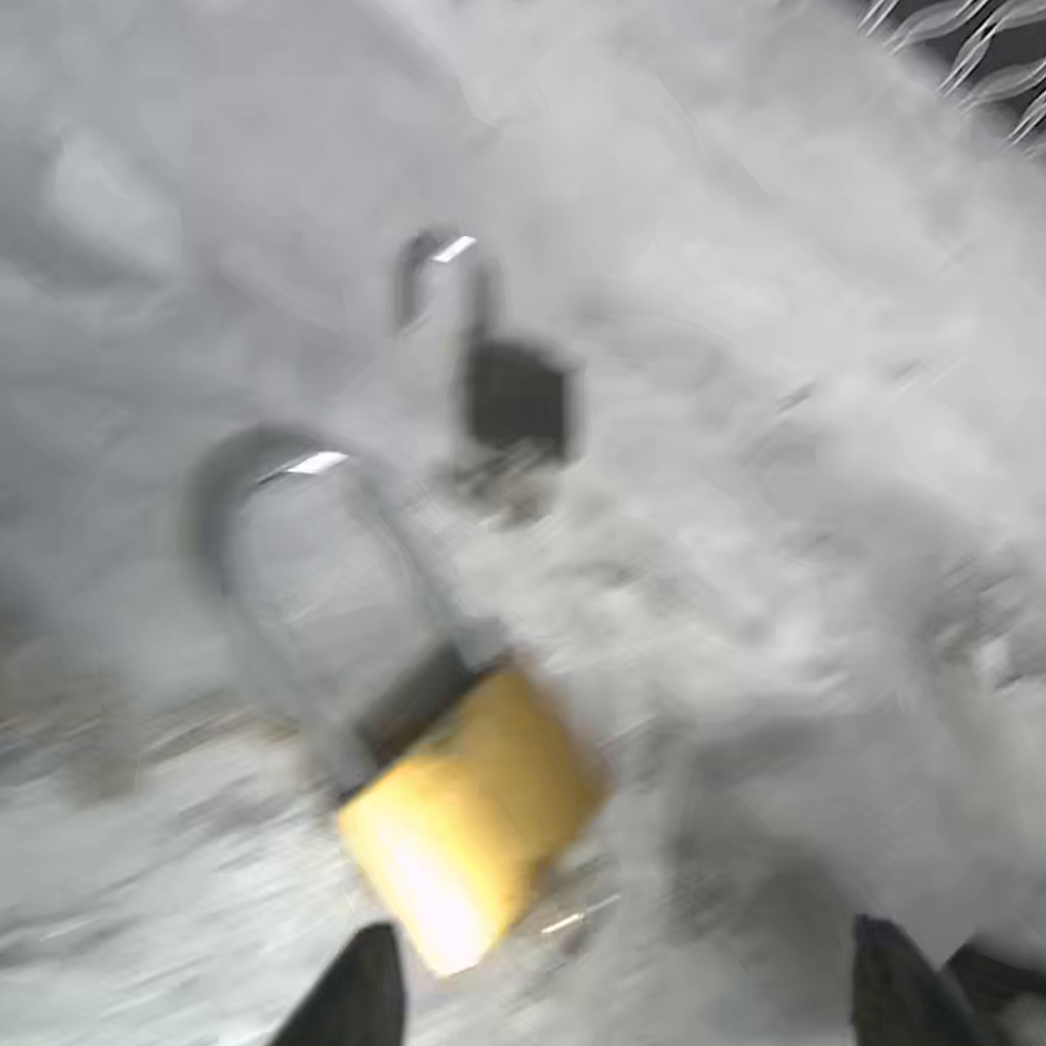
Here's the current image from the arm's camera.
Input: How far is the padlock near (470,785) from where the picture was taken (mm)?
Output: 197 millimeters.
Input: Figure out the length of the padlock near (470,785). Use mm.
Output: 124 millimeters.
Input: In the real world, how wide is the padlock near (470,785) (mm)?
Output: 48 millimeters.
